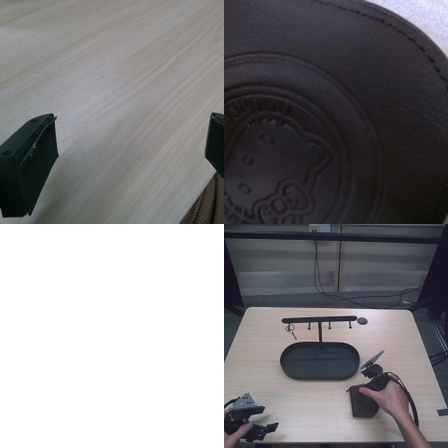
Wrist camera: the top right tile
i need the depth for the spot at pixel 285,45 0.087 metres
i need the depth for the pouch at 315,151 0.091 metres
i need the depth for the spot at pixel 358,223 0.094 metres
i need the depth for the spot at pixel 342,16 0.084 metres
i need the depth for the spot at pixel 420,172 0.090 metres
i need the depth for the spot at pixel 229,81 0.090 metres
